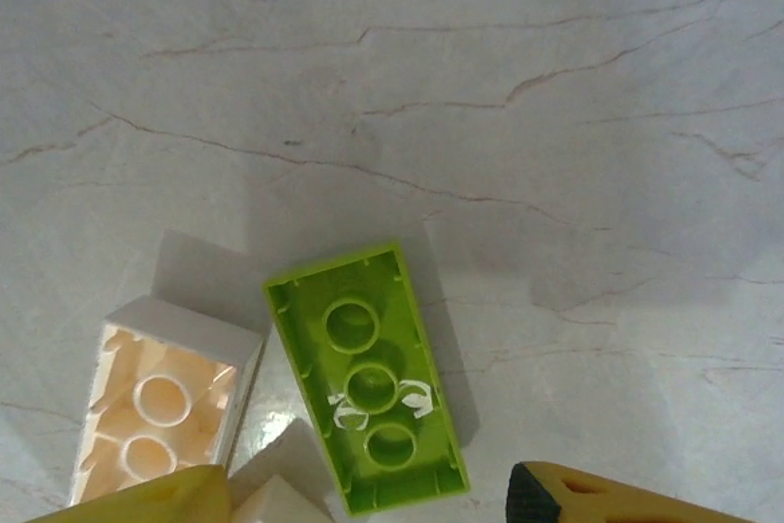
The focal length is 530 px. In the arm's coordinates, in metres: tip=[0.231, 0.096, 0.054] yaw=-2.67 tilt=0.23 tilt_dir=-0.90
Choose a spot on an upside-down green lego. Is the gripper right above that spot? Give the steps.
Upside-down green lego: pixel (367, 380)
Going straight down, the gripper lands at: (374, 411)
Offset right in the picture ≈ -0.001 m
Offset up in the picture ≈ 0.007 m
Picture right, in the arm's axes = (cos(yaw), sin(yaw)) = (cos(-2.67), sin(-2.67)) = (-0.891, -0.454)
Picture up, in the arm's axes = (-sin(yaw), cos(yaw)) = (0.454, -0.891)
Move = offset right · picture right + offset up · picture up = -0.001 · (-0.891, -0.454) + 0.007 · (0.454, -0.891) = (0.004, -0.006) m
Target = tip + move = (0.231, 0.096) + (0.004, -0.006) = (0.235, 0.090) m
Length of the move = √(0.004² + (-0.006)²) = 0.007 m
Lined up (within 0.02 m)? 0.007 < 0.02, so yes
